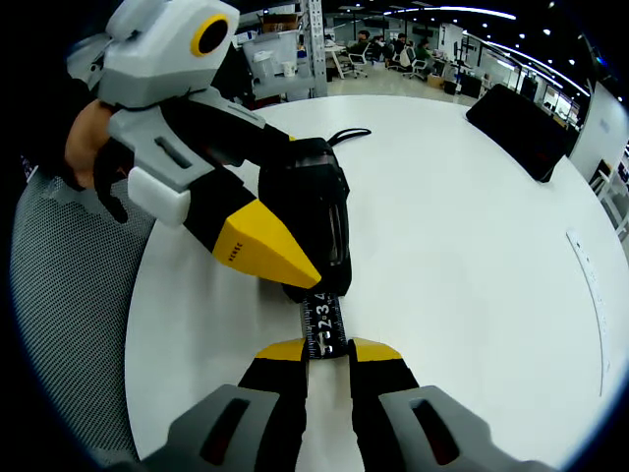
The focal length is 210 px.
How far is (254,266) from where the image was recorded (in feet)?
0.290

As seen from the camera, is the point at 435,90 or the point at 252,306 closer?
the point at 252,306

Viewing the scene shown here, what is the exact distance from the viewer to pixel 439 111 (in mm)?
338

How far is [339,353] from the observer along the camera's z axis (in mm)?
109

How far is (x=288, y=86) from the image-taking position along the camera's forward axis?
0.714 m

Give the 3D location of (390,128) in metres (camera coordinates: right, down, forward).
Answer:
(0.106, -0.178, 0.280)

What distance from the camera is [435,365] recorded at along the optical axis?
0.106 meters

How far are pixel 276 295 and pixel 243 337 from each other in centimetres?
4.1

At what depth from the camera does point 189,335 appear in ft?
0.426

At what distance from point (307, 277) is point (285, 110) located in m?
0.394

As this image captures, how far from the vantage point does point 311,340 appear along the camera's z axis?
0.111 m

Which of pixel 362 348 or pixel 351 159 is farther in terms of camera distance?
pixel 351 159

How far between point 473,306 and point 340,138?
0.804 feet

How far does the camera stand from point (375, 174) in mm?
214

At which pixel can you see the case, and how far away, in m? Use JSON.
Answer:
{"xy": [310, 210], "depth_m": 0.096}

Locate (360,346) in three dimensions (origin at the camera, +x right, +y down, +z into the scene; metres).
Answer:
(0.018, 0.052, 0.093)

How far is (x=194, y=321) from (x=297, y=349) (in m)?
0.103

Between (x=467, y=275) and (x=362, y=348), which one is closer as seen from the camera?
(x=362, y=348)
